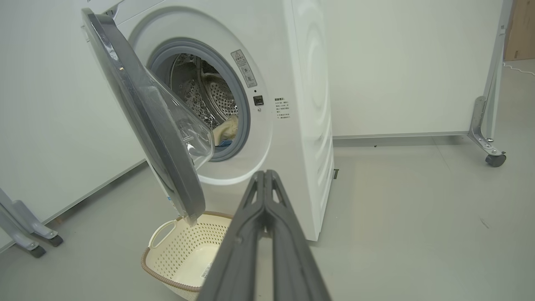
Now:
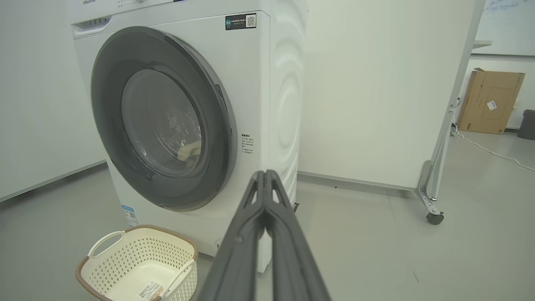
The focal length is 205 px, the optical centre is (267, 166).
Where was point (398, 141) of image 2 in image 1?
[443, 81]
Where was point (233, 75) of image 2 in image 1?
[255, 33]
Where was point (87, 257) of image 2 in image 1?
[148, 248]
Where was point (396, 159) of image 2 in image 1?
[441, 102]
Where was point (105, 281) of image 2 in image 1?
[169, 268]
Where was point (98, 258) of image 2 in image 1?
[158, 248]
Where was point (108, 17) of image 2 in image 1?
[113, 7]
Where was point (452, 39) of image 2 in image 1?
out of view
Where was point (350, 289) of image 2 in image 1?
[411, 246]
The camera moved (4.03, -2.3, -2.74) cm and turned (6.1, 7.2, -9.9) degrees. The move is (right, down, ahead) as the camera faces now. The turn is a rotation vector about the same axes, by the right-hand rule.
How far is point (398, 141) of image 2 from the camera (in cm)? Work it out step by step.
In image 1: (443, 81)
Lens distortion: too large to triangulate
Estimated depth ≈ 101.6 cm
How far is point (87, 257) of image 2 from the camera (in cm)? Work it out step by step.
In image 1: (148, 248)
Lens distortion: too large to triangulate
Estimated depth ≈ 56.1 cm
